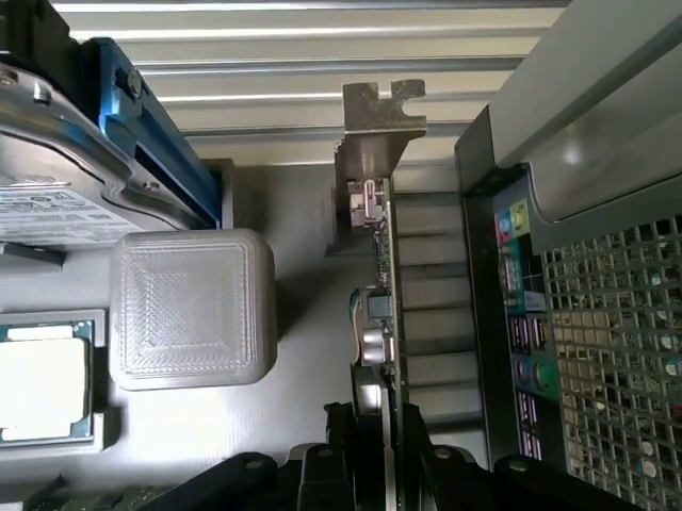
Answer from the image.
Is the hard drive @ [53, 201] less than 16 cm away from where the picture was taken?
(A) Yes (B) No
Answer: A
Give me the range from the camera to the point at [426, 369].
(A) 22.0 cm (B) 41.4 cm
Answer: A
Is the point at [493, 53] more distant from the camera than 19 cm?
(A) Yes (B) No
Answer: A
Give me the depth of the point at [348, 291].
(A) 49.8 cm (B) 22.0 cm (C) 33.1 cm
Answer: B
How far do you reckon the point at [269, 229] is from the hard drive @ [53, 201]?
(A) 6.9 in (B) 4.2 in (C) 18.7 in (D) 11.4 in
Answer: B
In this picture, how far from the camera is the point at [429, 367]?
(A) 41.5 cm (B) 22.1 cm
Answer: B
